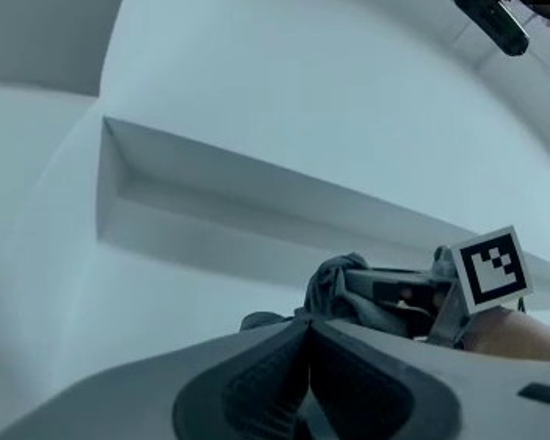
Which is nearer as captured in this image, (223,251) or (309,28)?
(223,251)

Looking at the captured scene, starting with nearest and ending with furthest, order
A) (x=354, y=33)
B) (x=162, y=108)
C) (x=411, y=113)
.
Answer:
(x=162, y=108)
(x=411, y=113)
(x=354, y=33)

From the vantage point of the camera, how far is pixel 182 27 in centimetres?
39.9

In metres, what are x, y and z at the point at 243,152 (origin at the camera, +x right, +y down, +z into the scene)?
(-0.046, -0.098, 0.337)

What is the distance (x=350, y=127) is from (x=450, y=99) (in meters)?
0.604

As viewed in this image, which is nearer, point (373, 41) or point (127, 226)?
point (127, 226)

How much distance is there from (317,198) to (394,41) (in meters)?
0.837

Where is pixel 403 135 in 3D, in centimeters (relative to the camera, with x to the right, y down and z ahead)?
(28.8, -19.2, 46.8)

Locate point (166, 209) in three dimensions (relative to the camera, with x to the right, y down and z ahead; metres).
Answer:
(-0.206, -0.020, 0.436)

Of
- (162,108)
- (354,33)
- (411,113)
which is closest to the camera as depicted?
(162,108)

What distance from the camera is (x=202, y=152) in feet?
1.138

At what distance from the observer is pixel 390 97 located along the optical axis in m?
0.522

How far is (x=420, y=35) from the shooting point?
2.985 ft

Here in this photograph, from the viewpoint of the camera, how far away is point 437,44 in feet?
3.130

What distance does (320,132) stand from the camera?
1.295ft

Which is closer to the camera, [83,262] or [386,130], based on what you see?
[83,262]

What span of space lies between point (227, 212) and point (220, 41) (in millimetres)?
369

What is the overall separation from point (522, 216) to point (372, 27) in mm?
896

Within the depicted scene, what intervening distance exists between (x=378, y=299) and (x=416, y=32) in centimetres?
142.3

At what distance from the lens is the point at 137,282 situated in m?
0.375

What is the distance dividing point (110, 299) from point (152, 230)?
5.47 inches

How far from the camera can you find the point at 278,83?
0.421 m

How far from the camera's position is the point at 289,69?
451 mm
